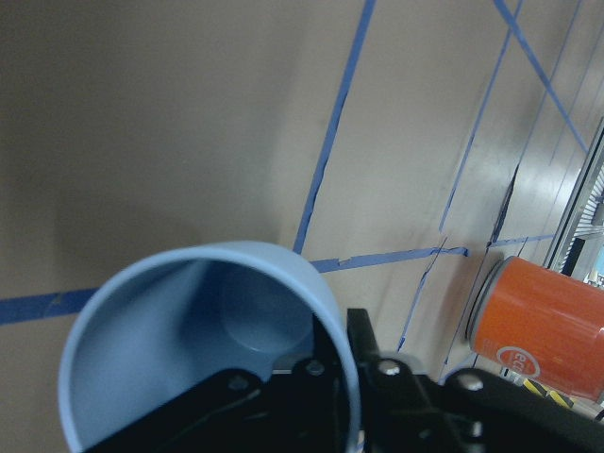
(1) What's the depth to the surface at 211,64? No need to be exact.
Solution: 182 millimeters.
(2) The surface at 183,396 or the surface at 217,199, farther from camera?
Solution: The surface at 217,199.
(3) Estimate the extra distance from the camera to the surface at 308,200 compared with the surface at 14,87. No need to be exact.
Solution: 134 millimeters.
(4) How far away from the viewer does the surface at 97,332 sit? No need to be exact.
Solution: 140 millimeters.
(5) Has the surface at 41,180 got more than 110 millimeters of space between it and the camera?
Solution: Yes.
